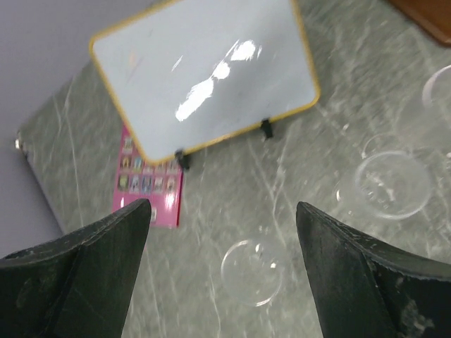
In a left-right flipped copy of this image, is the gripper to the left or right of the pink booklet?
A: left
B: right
A
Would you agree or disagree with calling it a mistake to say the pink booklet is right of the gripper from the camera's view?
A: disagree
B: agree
B
